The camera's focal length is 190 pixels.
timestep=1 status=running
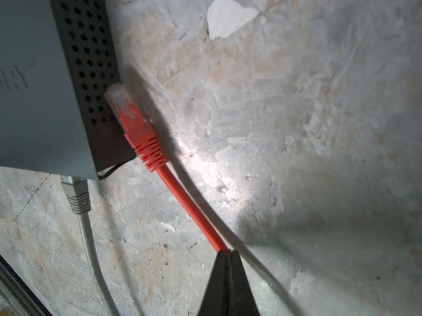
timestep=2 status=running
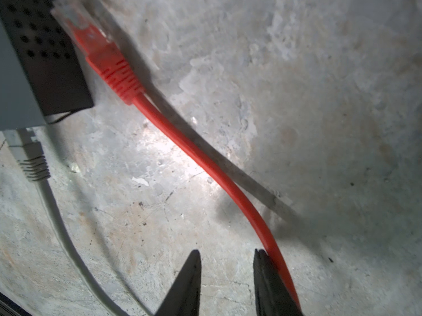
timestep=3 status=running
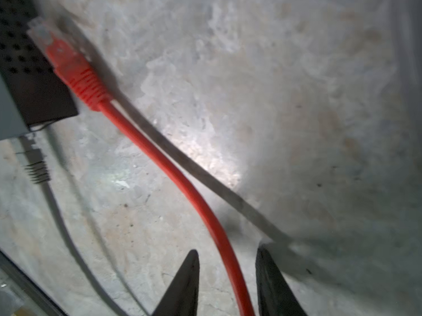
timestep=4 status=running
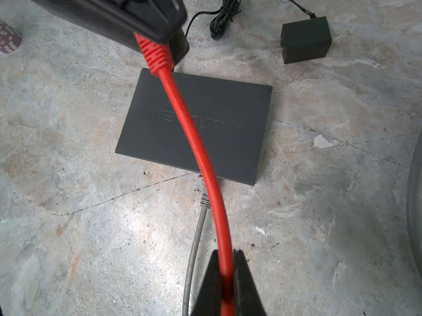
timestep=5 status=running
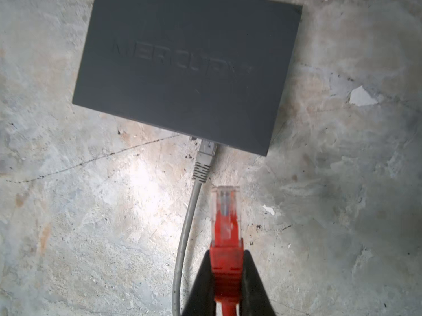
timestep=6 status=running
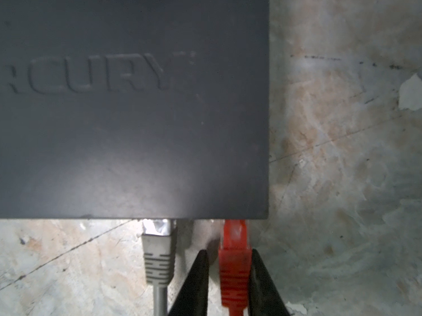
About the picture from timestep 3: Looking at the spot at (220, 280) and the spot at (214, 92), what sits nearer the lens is the spot at (214, 92).
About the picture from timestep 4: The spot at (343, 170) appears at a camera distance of 192 mm.
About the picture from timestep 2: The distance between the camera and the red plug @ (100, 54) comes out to 83 mm.
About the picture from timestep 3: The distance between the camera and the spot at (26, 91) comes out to 99 mm.
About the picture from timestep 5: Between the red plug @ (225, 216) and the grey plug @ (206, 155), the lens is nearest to the red plug.
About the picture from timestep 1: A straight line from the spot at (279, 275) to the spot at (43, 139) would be 144 mm long.
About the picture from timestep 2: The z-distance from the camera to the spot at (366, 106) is 66 mm.
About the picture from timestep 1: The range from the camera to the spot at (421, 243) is 66 mm.
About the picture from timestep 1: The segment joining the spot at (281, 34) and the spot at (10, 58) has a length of 130 mm.
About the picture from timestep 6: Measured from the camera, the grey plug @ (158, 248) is 83 mm away.
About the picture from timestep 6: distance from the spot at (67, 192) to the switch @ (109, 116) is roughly 32 mm
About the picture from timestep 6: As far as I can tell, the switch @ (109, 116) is 72 mm from the camera.
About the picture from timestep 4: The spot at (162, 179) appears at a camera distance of 232 mm.
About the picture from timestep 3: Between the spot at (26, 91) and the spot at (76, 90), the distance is 25 mm.
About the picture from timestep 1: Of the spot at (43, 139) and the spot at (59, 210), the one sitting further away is the spot at (59, 210).
